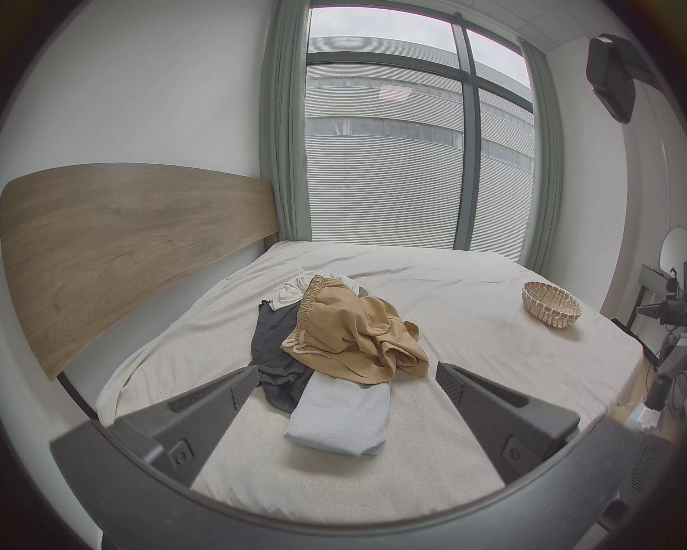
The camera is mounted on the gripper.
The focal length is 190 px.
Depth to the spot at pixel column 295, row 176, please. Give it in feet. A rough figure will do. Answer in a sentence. From the viewpoint of this photo, the spot at pixel column 295, row 176 is 4 feet away.
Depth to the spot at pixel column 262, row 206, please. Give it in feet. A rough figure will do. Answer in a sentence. From the viewpoint of this photo, the spot at pixel column 262, row 206 is 4 feet away.
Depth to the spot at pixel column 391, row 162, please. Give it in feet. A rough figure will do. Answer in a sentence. From the viewpoint of this photo, the spot at pixel column 391, row 162 is 4 feet away.
